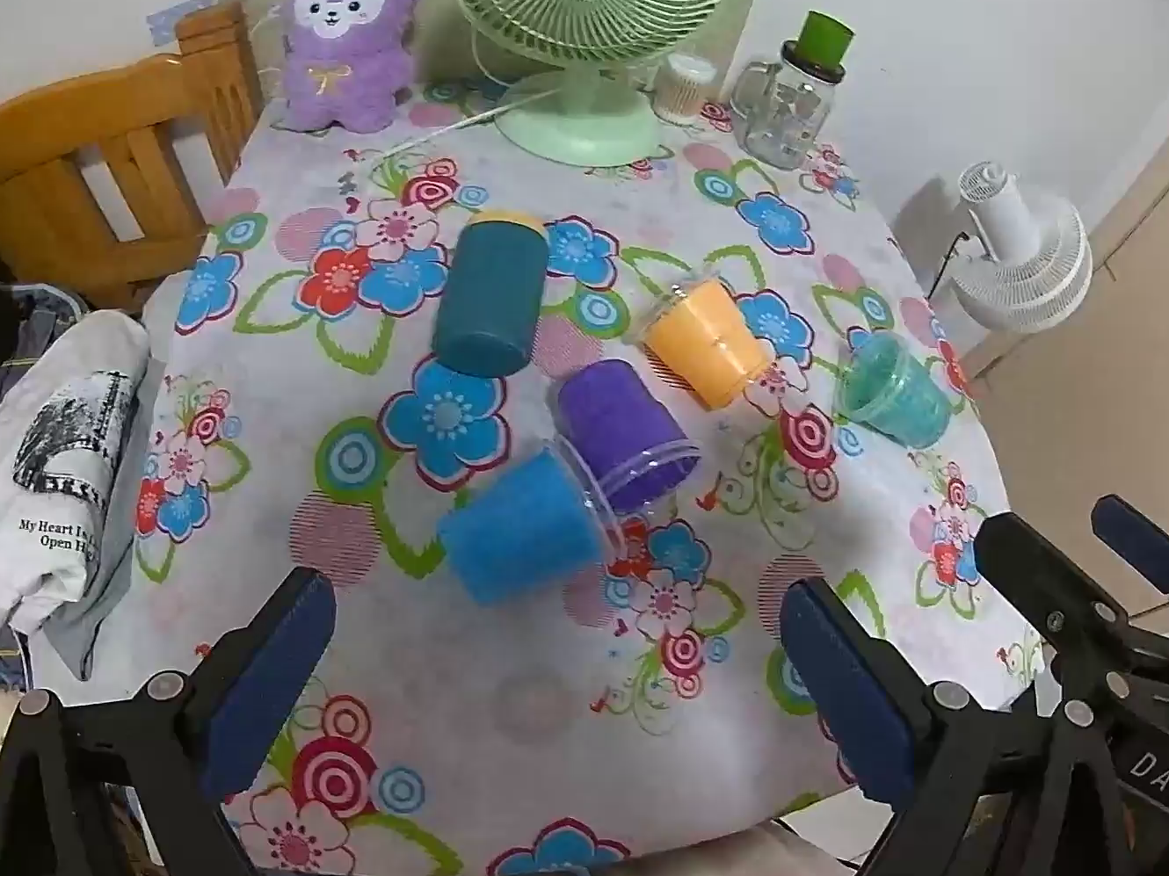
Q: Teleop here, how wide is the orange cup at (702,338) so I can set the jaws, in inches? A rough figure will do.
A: The orange cup at (702,338): about 3 in.
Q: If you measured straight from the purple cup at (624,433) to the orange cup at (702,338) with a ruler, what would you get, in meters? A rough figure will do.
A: Around 0.09 m, point to point.
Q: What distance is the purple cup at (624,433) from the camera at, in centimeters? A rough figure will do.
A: Approximately 28 cm.
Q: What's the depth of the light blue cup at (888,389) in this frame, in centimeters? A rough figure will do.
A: 33 cm from the camera.
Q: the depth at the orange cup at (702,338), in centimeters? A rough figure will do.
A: Around 33 cm.
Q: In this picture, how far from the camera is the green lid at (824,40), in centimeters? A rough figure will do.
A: Maybe 39 cm.
